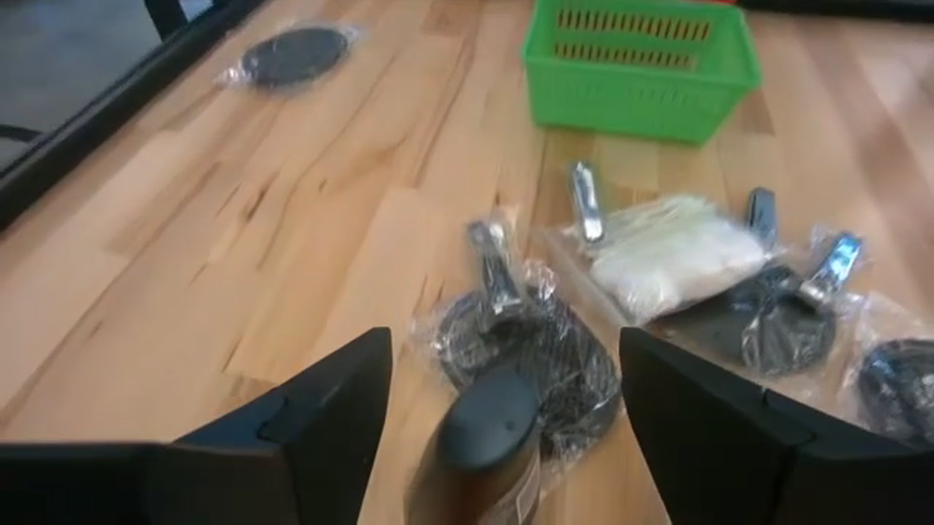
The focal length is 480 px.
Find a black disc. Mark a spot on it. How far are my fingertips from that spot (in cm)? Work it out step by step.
Where the fingertips would meet: pixel (513, 350), depth ≈ 11.0 cm
Black disc: pixel (286, 60), depth ≈ 41.5 cm
Ahead = object depth − fingertip depth = 41.5 − 11.0 = 30.5 cm
Right of the fingertips ≈ -17.2 cm
Down from the fingertips ≈ -20.2 cm
Distance = √(ahead² + right² + down²) = √(30.5² + (-17.2)² + (-20.2)²) = 40.4 cm
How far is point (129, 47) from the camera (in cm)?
217.1
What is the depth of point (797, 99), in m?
0.374
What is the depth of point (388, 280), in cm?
26.7
